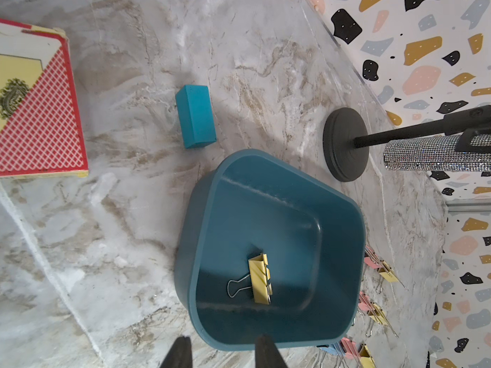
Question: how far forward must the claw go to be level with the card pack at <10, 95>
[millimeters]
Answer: 109 mm more.

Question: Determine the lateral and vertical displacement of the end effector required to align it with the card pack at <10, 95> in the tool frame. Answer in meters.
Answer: Go 0.140 m left and 0.082 m up.

